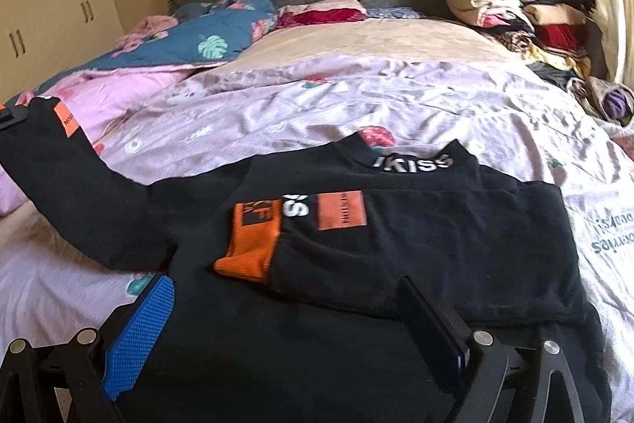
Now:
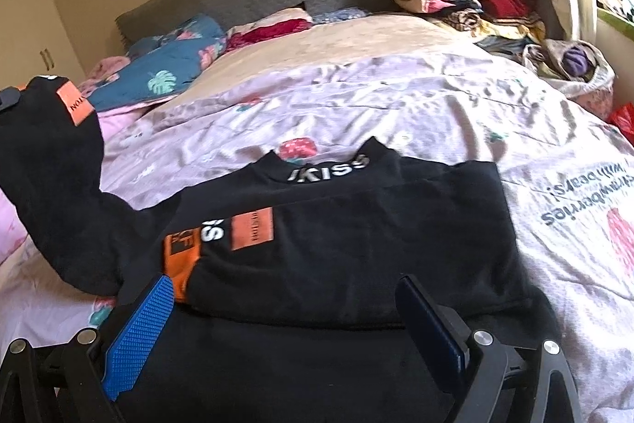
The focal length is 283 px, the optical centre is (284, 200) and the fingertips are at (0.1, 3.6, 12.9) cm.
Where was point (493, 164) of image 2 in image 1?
[558, 187]
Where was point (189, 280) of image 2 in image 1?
[273, 257]
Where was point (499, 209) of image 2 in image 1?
[565, 230]
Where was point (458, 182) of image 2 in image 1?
[532, 199]
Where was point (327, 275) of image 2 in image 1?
[423, 269]
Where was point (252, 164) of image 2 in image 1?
[335, 143]
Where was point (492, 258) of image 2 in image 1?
[559, 274]
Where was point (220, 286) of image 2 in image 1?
[310, 268]
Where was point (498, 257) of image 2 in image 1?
[564, 273]
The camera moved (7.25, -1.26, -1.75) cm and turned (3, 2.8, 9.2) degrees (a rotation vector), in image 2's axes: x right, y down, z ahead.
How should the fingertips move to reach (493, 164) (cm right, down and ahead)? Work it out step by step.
Same point in image 1: (558, 187)
Lens distortion: too large to triangulate
Estimated depth ≈ 23.6 cm
Right of the camera ≈ 21.9 cm
Down from the camera ≈ -3.8 cm
From the fingertips = (right, down, depth) - fingertips = (21.9, -3.8, 23.6) - (0.1, 3.6, 12.9) = (21.8, -7.4, 10.7) cm
Would closing now pinch that exact spot? no
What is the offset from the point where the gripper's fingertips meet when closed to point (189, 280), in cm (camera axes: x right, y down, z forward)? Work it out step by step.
Same point in image 1: (273, 257)
Lens distortion: too large to triangulate
Estimated depth ≈ 23.2 cm
Right of the camera ≈ -8.4 cm
Down from the camera ≈ 7.1 cm
From the fingertips = (right, down, depth) - fingertips = (-8.4, 7.1, 23.2) - (0.1, 3.6, 12.9) = (-8.5, 3.5, 10.3) cm
Would closing now pinch that exact spot? no
